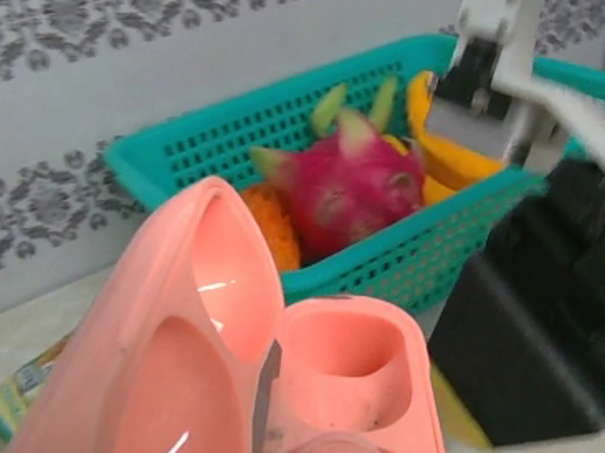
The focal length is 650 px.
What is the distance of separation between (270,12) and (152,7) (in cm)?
10.1

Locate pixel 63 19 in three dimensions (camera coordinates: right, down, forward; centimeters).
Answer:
(-16.8, -14.5, 48.3)

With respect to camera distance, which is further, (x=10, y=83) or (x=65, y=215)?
(x=65, y=215)

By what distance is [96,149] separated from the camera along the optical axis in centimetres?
52.9

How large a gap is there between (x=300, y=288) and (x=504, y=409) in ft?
0.535

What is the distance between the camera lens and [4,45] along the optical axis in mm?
469

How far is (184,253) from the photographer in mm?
64

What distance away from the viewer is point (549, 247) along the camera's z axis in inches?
6.84

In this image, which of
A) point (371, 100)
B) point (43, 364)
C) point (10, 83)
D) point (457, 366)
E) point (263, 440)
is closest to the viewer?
point (263, 440)

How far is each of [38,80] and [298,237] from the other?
0.217 m

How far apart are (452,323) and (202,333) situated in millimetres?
138

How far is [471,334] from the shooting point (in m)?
0.185

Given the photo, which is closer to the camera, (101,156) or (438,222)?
(438,222)

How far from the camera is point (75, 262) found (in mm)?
552

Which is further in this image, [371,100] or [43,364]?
[371,100]

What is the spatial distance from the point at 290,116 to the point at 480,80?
38.5 centimetres

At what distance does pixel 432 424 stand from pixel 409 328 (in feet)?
0.058

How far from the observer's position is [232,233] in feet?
0.265

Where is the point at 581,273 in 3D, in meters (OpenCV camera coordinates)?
(0.072, 0.012, 0.164)

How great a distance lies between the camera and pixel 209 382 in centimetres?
6.3

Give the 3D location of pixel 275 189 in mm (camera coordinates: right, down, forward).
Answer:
(-20, -27, 505)

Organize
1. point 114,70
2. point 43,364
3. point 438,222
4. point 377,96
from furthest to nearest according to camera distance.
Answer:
point 377,96
point 114,70
point 43,364
point 438,222

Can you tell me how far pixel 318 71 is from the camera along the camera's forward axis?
23.46 inches
